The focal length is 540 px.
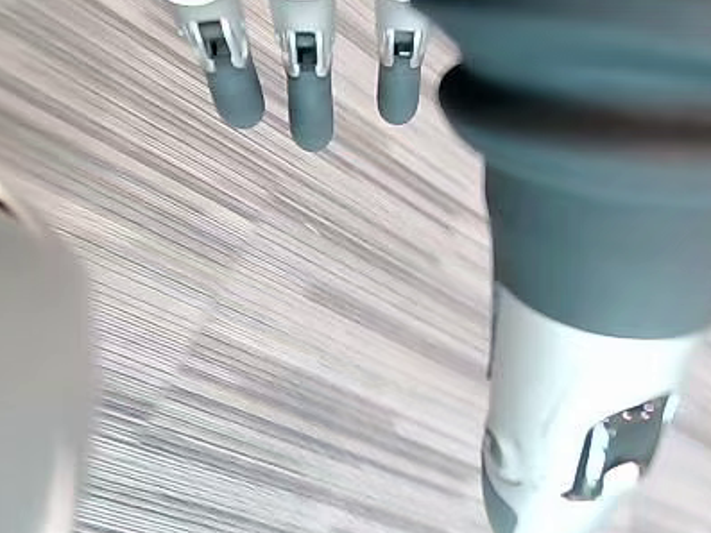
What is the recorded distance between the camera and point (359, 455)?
2.000 feet

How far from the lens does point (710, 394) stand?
35.63 inches

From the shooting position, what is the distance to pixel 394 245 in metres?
0.634

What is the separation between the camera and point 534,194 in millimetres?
62

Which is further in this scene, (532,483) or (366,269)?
(366,269)

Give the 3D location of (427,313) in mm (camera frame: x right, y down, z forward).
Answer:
(87, 56, 652)

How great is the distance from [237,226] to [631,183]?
0.520 meters

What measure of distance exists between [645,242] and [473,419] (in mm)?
661

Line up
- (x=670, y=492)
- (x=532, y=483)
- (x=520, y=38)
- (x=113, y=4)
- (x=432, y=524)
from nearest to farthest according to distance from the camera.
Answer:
(x=520, y=38), (x=532, y=483), (x=113, y=4), (x=432, y=524), (x=670, y=492)

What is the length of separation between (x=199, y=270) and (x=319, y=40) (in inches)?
16.22

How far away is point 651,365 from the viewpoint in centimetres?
7.2

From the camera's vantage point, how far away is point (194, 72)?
1.751ft

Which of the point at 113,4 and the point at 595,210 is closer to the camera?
the point at 595,210

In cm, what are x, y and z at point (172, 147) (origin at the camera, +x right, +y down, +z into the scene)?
(-17.4, -11.5, 52.4)

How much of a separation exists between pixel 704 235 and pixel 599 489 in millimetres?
73

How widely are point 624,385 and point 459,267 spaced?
0.606m

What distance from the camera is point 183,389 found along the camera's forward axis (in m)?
0.528

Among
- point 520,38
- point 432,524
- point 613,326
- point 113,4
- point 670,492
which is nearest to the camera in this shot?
point 520,38

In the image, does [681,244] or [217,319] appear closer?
[681,244]

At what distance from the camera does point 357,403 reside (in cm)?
60.9

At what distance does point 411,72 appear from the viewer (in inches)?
6.00

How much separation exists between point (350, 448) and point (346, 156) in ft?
1.066

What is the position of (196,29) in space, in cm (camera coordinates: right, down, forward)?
(-3.8, -5.7, 13.0)
